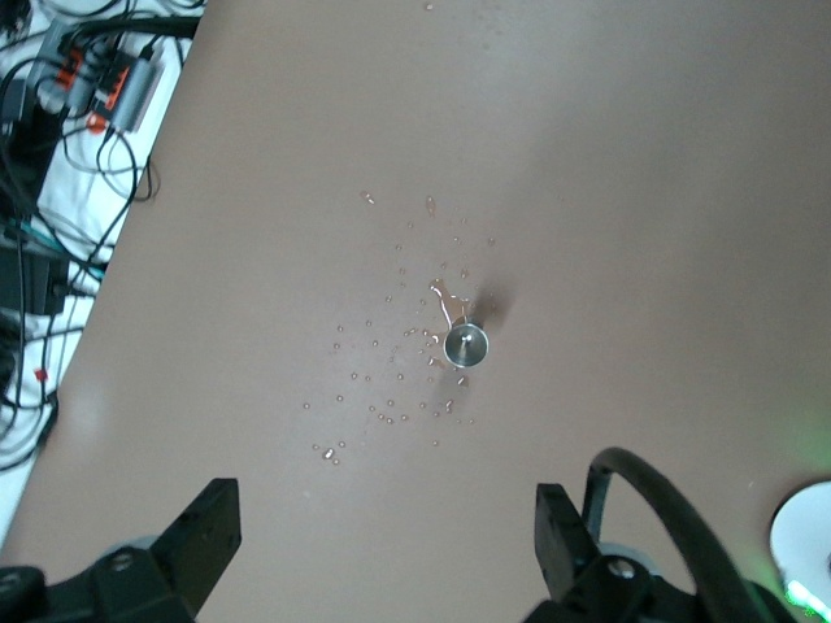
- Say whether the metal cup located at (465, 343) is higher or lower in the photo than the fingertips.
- Higher
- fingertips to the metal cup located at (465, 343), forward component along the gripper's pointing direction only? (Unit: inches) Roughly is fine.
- 16in
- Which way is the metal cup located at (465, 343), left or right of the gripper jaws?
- Right
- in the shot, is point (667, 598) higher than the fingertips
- No
